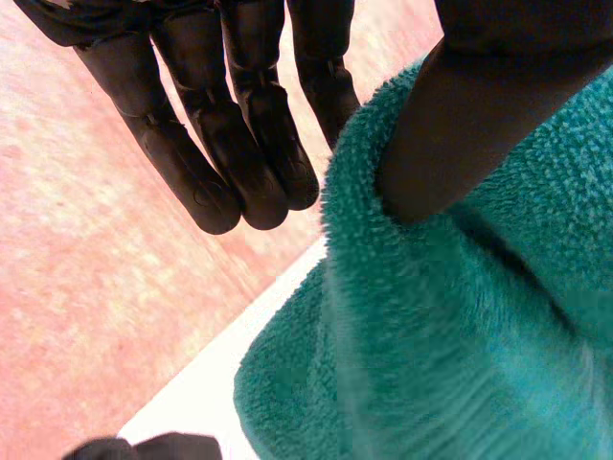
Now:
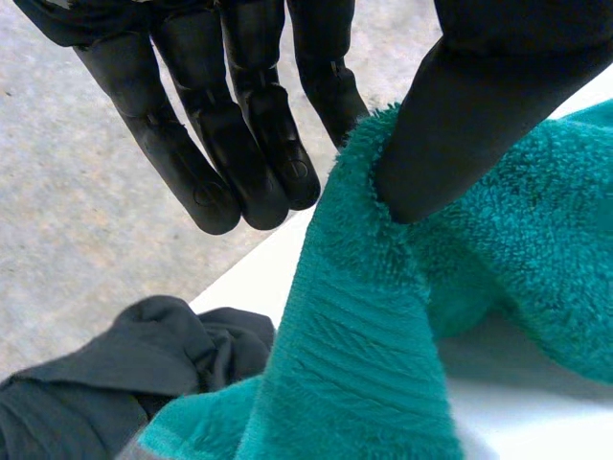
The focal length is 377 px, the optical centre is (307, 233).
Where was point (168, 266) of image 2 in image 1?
[111, 379]
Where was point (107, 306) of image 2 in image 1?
[39, 432]
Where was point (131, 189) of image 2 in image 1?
[73, 303]
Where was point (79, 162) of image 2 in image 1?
[18, 280]
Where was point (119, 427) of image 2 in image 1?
out of view
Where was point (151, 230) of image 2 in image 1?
[94, 343]
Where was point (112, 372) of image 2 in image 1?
out of view
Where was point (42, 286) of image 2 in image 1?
out of view
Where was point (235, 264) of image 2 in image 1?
[183, 368]
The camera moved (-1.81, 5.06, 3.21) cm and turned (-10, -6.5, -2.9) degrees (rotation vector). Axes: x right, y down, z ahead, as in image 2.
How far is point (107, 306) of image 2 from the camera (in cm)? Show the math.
In image 1: (39, 432)
Lens distortion: small
Corrected for the turn = (39, 432) rotated by (10, 6.5, 2.9) degrees = (107, 334)
Disparity in y = 334 - 306 = 28 px
Pixels from centre = 334 - 233 = 101 px
Depth = (focal length * move down - pixels from centre * move ahead) / disparity = (377 * 5.06 - 101 * 3.21) / 28 = (1907.62 - 324.21) / 28 = 1583.41 / 28 = 56.6 cm
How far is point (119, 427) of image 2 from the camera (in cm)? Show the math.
In image 1: out of view, so can't triangulate
Depth ~ 23.8 cm
